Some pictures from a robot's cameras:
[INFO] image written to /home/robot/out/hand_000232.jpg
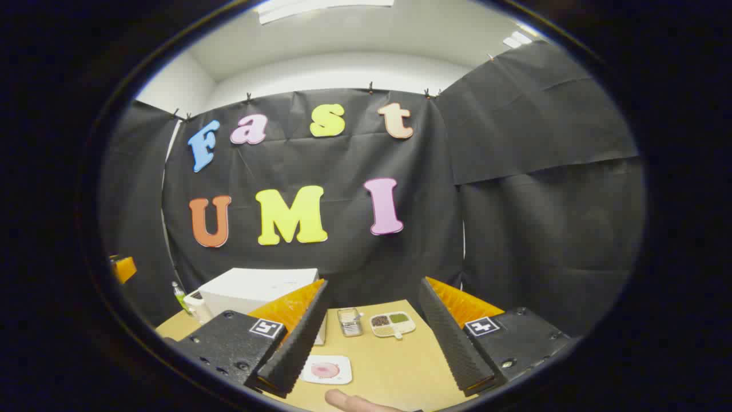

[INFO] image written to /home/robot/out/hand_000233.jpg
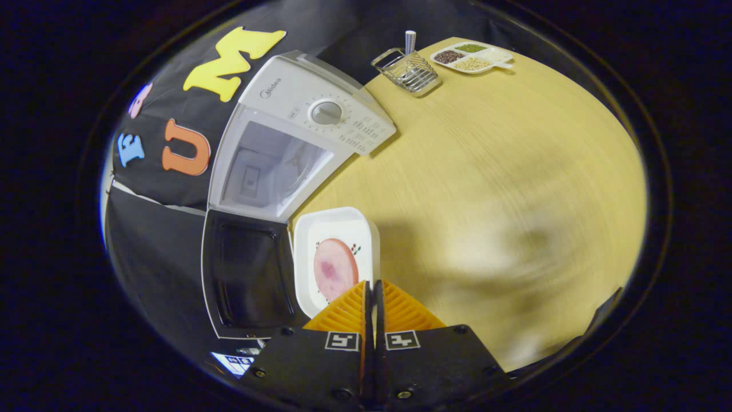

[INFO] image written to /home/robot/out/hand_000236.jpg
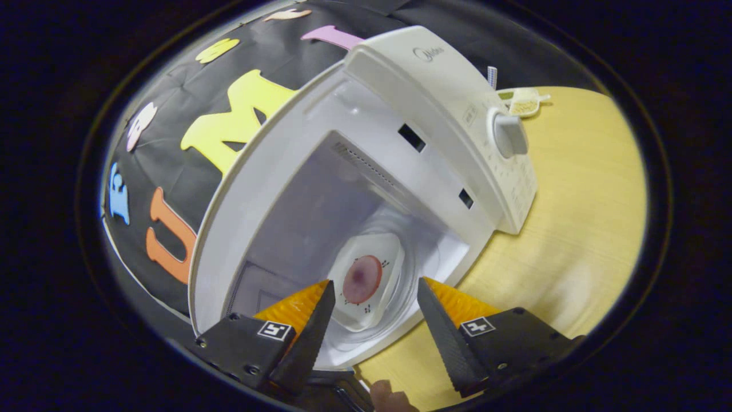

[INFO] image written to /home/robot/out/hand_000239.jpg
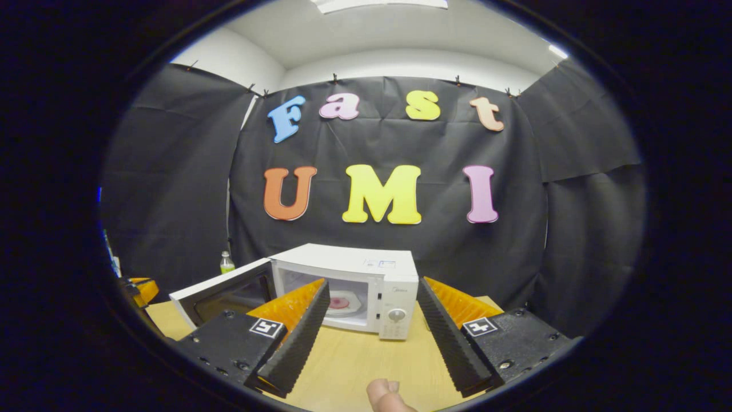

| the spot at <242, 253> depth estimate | 88 cm |
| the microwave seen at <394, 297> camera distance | 38 cm |
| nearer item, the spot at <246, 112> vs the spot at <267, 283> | the spot at <267, 283> |
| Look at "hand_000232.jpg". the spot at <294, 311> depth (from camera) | 9 cm |
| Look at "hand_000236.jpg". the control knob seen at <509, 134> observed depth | 10 cm |
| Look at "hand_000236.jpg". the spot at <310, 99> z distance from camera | 8 cm |
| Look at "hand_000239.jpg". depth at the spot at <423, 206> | 79 cm |
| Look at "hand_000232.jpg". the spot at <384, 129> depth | 93 cm |
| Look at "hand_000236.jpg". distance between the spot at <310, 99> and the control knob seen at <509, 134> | 15 cm |
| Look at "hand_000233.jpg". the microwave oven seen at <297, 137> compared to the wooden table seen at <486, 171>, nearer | the wooden table |
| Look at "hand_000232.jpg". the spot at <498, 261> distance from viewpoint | 69 cm |
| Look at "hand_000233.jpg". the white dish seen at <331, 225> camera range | 22 cm |
